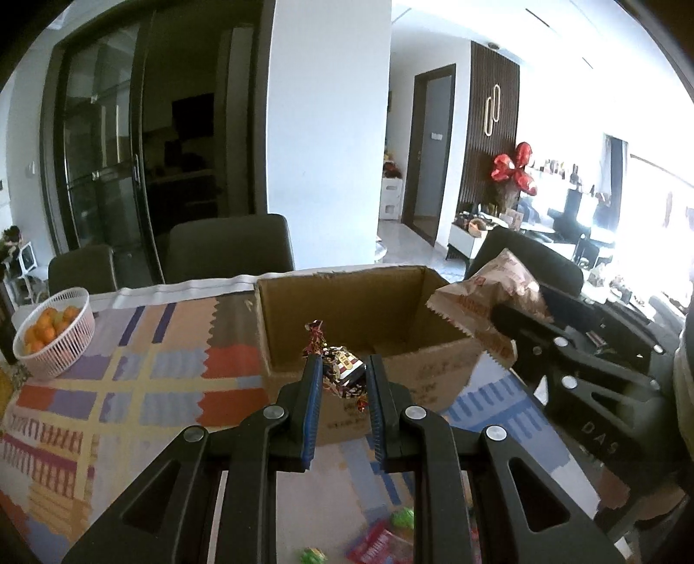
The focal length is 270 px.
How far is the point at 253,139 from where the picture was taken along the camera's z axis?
1.050 meters

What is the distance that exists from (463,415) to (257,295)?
1.015 ft

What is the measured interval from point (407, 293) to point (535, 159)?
9.931 feet

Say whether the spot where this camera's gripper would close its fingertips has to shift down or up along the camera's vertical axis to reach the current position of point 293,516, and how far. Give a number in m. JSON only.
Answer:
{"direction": "down", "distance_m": 0.192}

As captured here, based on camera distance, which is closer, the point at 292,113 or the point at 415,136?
the point at 292,113

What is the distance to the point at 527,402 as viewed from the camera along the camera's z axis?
32.1 cm

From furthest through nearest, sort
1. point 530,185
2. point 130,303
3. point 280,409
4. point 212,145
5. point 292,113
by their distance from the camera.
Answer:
point 530,185, point 212,145, point 292,113, point 130,303, point 280,409

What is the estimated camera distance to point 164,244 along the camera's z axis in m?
1.370

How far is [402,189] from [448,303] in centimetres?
357.4

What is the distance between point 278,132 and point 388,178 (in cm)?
250.6

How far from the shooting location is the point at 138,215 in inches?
44.56

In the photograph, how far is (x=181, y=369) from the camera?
353 millimetres

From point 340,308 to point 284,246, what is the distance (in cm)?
43.6

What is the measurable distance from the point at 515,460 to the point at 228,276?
0.744 m

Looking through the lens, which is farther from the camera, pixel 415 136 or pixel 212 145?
pixel 415 136

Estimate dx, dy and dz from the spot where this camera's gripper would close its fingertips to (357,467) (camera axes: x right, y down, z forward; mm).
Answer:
(16, 160, 126)

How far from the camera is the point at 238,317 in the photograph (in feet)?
1.571

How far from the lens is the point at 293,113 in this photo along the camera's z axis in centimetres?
101.5

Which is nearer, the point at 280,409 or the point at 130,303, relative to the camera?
the point at 280,409

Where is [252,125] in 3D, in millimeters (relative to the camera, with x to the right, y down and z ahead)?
(-429, -798, 1019)

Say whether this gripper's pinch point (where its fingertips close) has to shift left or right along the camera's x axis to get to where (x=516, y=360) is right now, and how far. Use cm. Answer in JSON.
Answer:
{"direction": "right", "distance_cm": 9.3}

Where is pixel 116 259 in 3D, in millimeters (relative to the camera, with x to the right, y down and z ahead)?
(-1464, -231, 1238)

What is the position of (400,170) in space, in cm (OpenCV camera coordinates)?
(77.5, -171.1, 333.4)

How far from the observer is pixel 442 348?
222 millimetres

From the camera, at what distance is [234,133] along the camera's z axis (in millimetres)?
1127

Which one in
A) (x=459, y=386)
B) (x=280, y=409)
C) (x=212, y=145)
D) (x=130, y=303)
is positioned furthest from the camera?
(x=212, y=145)

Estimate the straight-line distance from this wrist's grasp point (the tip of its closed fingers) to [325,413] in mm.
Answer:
125
